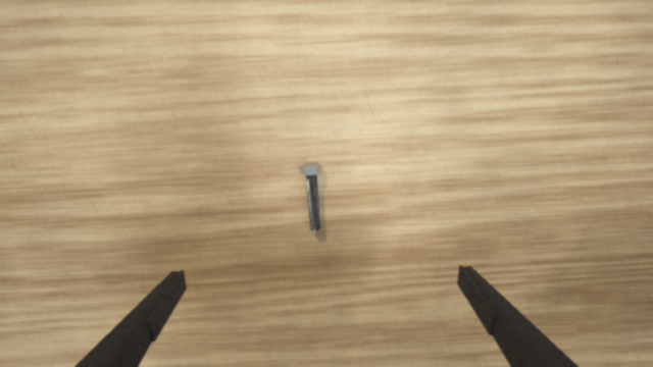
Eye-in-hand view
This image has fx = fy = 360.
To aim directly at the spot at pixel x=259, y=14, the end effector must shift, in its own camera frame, up.
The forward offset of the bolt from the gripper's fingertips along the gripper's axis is 4.3 inches.
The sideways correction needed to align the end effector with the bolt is 0.2 inches left.
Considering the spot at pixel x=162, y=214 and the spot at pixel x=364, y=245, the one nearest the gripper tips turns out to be the spot at pixel x=364, y=245.
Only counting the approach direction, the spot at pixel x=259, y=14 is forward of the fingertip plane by 4.6 inches.
